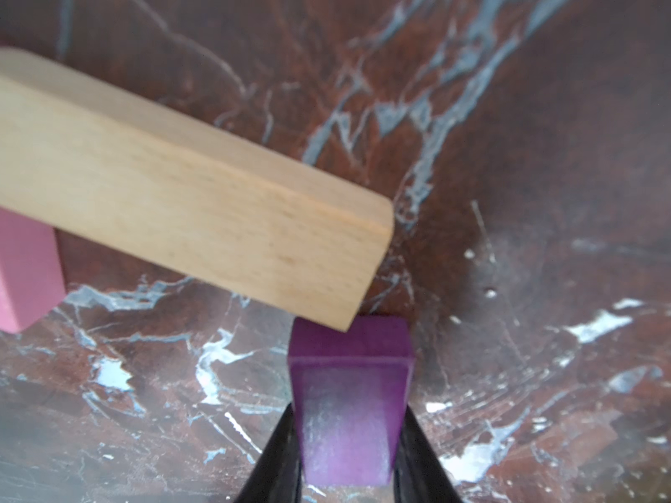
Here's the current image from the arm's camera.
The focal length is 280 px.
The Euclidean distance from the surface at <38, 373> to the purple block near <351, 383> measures 135 mm.
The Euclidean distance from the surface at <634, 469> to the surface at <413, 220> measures 119 mm.
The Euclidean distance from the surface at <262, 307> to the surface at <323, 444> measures 40 mm.
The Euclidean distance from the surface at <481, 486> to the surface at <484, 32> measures 145 mm.
